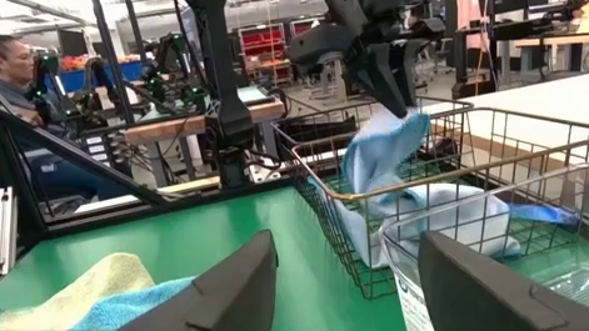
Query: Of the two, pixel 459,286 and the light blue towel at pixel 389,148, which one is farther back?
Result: The light blue towel at pixel 389,148.
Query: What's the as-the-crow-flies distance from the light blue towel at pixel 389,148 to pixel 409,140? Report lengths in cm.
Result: 2.6 centimetres.
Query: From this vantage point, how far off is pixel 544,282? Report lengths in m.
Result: 0.372 metres.
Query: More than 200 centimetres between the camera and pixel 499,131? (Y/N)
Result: N.
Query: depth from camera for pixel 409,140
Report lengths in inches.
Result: 16.9 inches.
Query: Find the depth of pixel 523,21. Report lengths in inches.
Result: 143.4 inches.
